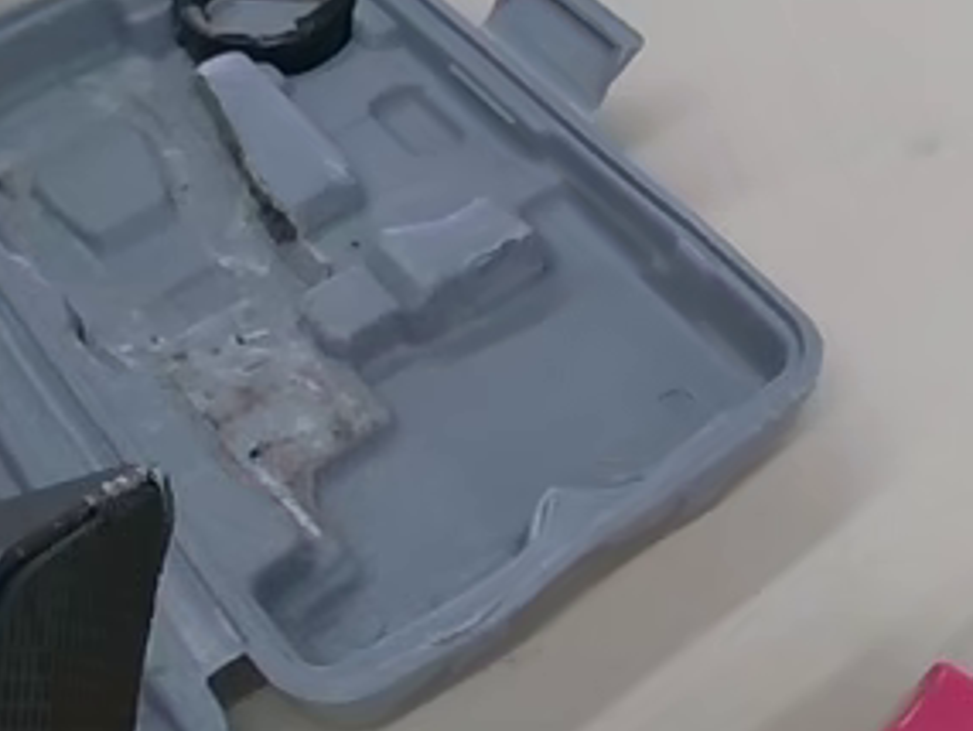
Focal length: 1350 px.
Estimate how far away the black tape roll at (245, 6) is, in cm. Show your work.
True size: about 4.3 cm
Endpoints: (175, 6), (353, 6)
Size in the image = 353 - 175 = 178 px
Distance = focal length * true size / size in the image = 1350 * 4.3 / 178 = 32.6 cm
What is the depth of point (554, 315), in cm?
27.2
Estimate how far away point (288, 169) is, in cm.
29.0
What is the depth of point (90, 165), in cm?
30.6
